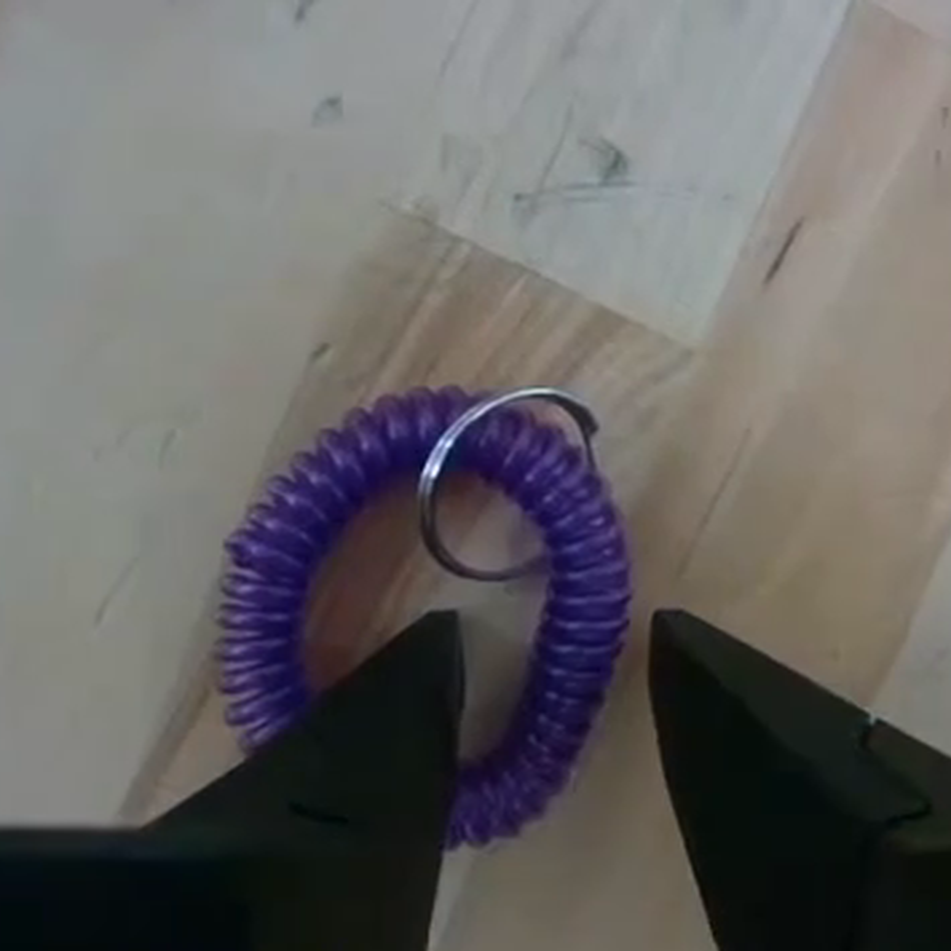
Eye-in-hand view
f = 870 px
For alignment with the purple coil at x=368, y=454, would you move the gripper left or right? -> Left.
